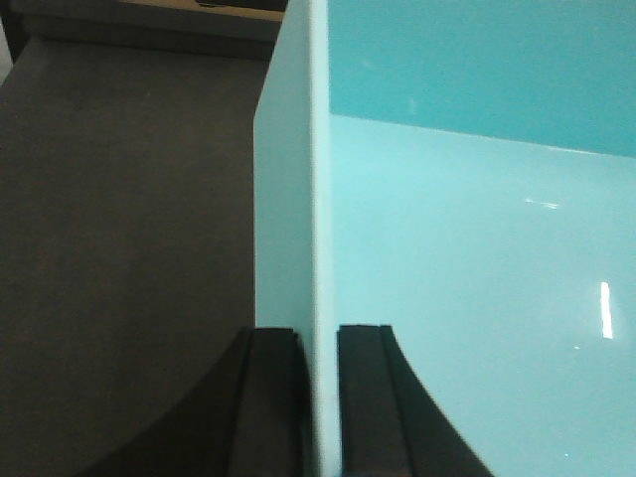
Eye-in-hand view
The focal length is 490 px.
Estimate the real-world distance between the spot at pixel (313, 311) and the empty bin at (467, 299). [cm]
14.2 cm.

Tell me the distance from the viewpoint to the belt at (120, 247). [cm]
54.7 cm.

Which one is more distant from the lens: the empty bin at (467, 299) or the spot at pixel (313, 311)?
The empty bin at (467, 299).

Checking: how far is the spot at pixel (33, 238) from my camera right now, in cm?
57.0 cm.

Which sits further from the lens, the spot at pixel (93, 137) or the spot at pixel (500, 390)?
The spot at pixel (93, 137).

